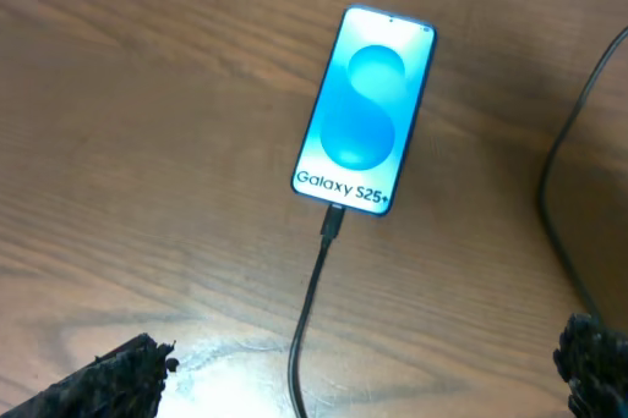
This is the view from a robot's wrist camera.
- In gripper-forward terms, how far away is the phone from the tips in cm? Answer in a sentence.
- Along the gripper's pointing direction, the phone lies ahead of the fingertips by 21.9 centimetres.
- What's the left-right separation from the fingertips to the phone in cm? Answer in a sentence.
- Measured left/right from the fingertips, the phone sits 0.6 centimetres to the right.
